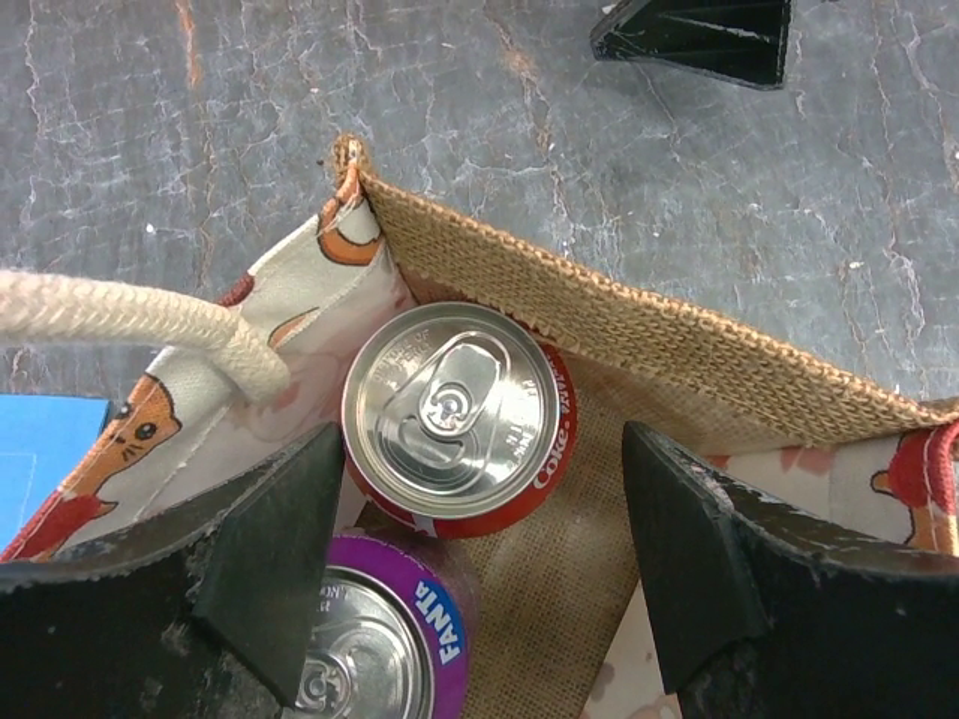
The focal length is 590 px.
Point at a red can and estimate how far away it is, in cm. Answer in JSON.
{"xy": [460, 408], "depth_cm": 14.1}
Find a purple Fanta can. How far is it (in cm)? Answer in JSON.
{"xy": [387, 655], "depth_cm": 13.6}
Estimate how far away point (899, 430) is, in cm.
11.1
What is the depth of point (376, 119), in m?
0.291
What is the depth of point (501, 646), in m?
0.236
